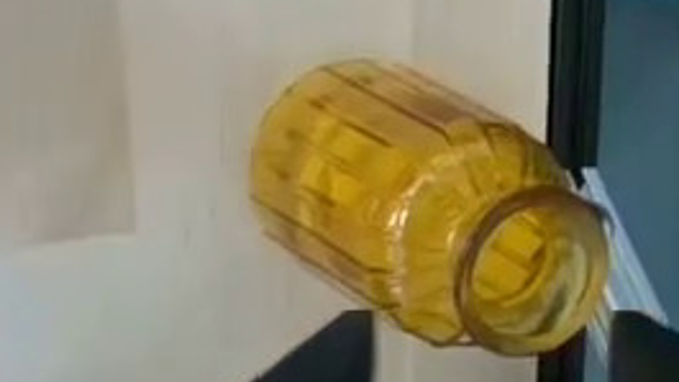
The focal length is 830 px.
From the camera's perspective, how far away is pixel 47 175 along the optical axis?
23.6 centimetres

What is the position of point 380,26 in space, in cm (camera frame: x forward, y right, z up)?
(26.0, 1.3, 5.1)

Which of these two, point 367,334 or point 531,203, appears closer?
point 367,334

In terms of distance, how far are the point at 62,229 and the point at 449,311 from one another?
4.77 inches

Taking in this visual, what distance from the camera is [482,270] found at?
0.170 m

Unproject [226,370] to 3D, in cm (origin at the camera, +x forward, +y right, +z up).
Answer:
(26.8, -3.5, -5.7)

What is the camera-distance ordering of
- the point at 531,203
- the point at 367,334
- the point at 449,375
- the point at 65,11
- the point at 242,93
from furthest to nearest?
the point at 449,375 → the point at 242,93 → the point at 65,11 → the point at 531,203 → the point at 367,334

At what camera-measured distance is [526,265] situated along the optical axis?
170 mm

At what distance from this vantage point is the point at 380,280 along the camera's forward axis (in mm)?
185

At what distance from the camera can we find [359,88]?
22.2 centimetres

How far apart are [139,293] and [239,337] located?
0.035 metres

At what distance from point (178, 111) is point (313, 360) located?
0.168m

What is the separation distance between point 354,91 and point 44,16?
0.274 ft

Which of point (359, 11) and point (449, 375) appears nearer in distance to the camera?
point (359, 11)

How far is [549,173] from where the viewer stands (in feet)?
0.599

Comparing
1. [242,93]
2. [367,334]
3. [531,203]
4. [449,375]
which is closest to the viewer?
[367,334]

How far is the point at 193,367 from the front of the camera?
26.4 cm

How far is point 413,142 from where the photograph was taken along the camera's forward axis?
0.188 m

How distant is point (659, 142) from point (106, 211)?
1261mm

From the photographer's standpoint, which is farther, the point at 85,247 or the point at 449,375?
the point at 449,375

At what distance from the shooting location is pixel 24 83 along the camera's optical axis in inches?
9.02

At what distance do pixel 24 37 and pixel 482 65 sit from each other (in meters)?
0.139

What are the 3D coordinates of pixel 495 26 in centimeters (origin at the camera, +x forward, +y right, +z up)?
(27.3, 5.2, 5.4)
